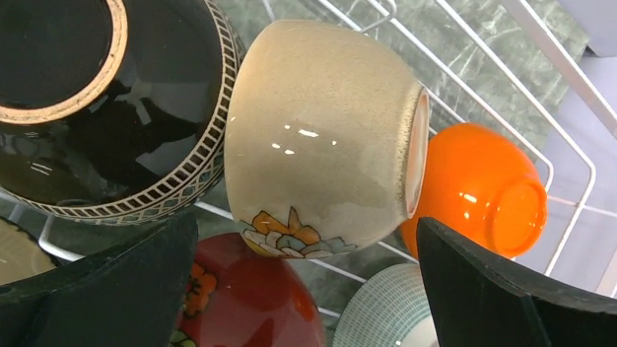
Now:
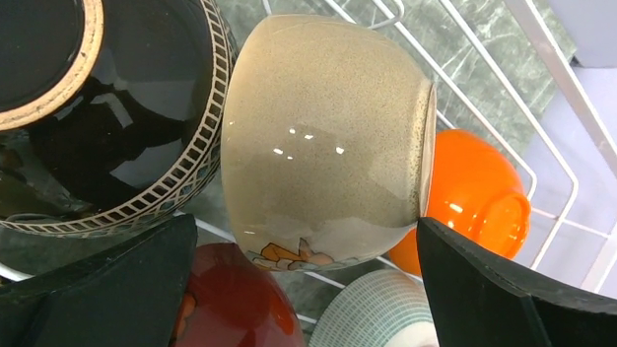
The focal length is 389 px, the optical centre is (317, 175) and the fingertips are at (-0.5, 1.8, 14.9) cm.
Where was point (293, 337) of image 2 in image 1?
[312, 324]
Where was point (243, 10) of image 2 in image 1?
[255, 23]
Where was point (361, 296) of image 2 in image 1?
[382, 288]
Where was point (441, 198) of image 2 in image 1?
[455, 189]
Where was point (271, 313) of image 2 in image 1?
[291, 300]
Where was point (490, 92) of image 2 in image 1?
[501, 86]
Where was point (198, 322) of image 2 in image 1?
[220, 302]
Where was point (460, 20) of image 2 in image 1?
[461, 20]
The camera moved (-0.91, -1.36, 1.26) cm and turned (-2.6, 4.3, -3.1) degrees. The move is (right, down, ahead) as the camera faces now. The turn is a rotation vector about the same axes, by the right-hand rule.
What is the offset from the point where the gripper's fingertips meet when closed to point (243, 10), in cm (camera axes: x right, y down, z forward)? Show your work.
In image 1: (255, 23)
Lens distortion: small
With the camera's turn undone = (255, 23) rotated by (2.6, -4.3, 3.1) degrees = (232, -4)
Shift in y = -4 - 10 = -14 px
Pixels from centre = -4 - 175 = -179 px
Depth = (focal length × move down - pixels from centre × move ahead) / shift = (389 × (-1.36) - (-179) × 1.26) / (-14) = (-529.04 - (-225.54)) / (-14) = -303.5 / (-14) = 21.7 cm
Right of the camera = (x - centre x) × depth / focal length = (243 - 317) × 21.7 / 389 = -4.1 cm
Down from the camera = (y - centre y) × depth / focal length = (10 - 175) × 21.7 / 389 = -9.2 cm
Offset = (right, down, depth) - fingertips = (-4.1, -9.2, 21.7) - (-0.5, 1.8, 14.9) = (-3.6, -11.0, 6.8) cm
Between the fingers? no
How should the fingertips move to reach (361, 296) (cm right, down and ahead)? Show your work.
In image 1: (382, 288)
Lens distortion: small
With the camera's turn undone = (382, 288) rotated by (2.6, -4.3, 3.1) degrees = (346, 271)
Shift in y = 271 - 296 = -25 px
Pixels from centre = 271 - 175 = 96 px
Depth = (focal length × move down - pixels from centre × move ahead) / shift = (389 × (-1.36) - 96 × 1.26) / (-25) = (-529.04 - 120.96) / (-25) = -650 / (-25) = 26.0 cm
Right of the camera = (x - centre x) × depth / focal length = (361 - 317) × 26.0 / 389 = 2.9 cm
Down from the camera = (y - centre y) × depth / focal length = (296 - 175) × 26.0 / 389 = 8.1 cm
Offset = (right, down, depth) - fingertips = (2.9, 8.1, 26.0) - (-0.5, 1.8, 14.9) = (3.4, 6.3, 11.1) cm
Between the fingers? no
